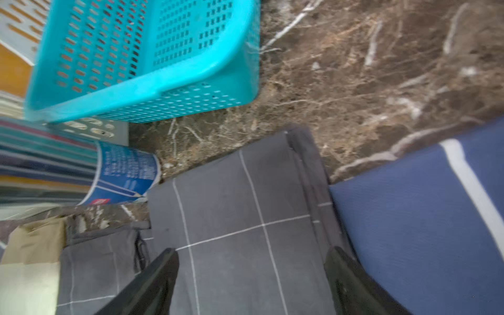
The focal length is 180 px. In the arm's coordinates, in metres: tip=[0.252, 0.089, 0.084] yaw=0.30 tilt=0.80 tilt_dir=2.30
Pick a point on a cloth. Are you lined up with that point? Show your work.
Cloth: pixel (420, 210)
Spot straight below the gripper: (282, 238)
Offset right in the picture ~ 0.098 m
Offset up in the picture ~ 0.024 m
Picture right, in the arm's axes = (cos(yaw), sin(yaw)) = (cos(0.30), sin(0.30)) = (0.955, 0.296)
Picture up, in the arm's axes = (-sin(yaw), cos(yaw)) = (-0.296, 0.955)
Move = offset right * picture right + offset up * picture up = 0.098 * (0.955, 0.296) + 0.024 * (-0.296, 0.955) = (0.086, 0.052) m
New position = tip + move = (0.252, 0.089) + (0.086, 0.052) = (0.338, 0.141) m
Length of the move = sqrt(0.086**2 + 0.052**2) = 0.100 m
Lined up (within 0.02 m)? 0.100 >= 0.02, so no
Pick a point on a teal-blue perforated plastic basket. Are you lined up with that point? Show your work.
Teal-blue perforated plastic basket: pixel (135, 60)
Spot straight below the gripper: (282, 238)
Offset right in the picture ~ -0.219 m
Offset up in the picture ~ 0.231 m
Picture right, in the arm's axes = (cos(yaw), sin(yaw)) = (cos(0.30), sin(0.30)) = (0.955, 0.296)
Picture up, in the arm's axes = (-sin(yaw), cos(yaw)) = (-0.296, 0.955)
Move = offset right * picture right + offset up * picture up = -0.219 * (0.955, 0.296) + 0.231 * (-0.296, 0.955) = (-0.278, 0.156) m
New position = tip + move = (0.252, 0.089) + (-0.278, 0.156) = (-0.026, 0.245) m
Length of the move = sqrt((-0.278)**2 + 0.156**2) = 0.319 m
Lined up (within 0.02 m)? 0.319 >= 0.02, so no
